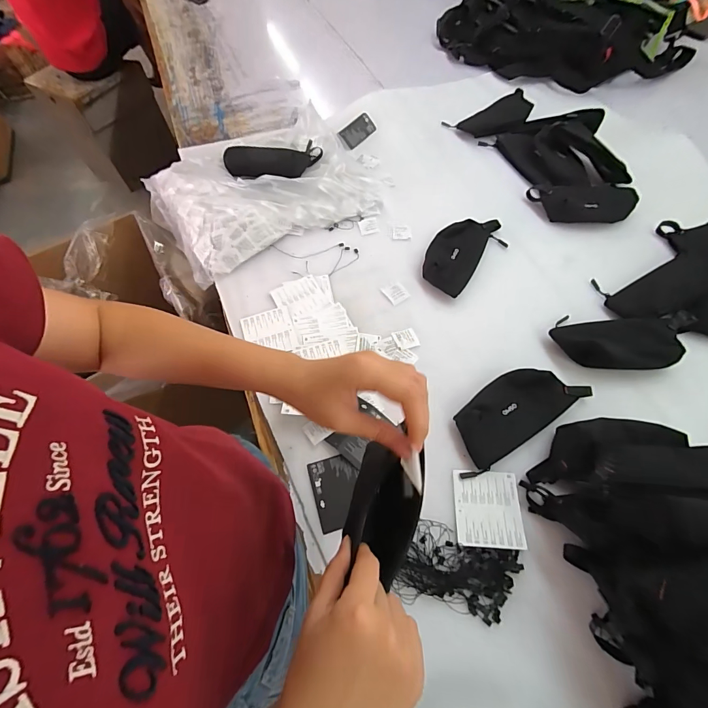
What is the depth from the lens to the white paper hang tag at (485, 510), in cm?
50.7
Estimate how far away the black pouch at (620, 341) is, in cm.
60.6
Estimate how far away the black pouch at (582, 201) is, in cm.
77.0
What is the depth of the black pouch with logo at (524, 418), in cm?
56.0
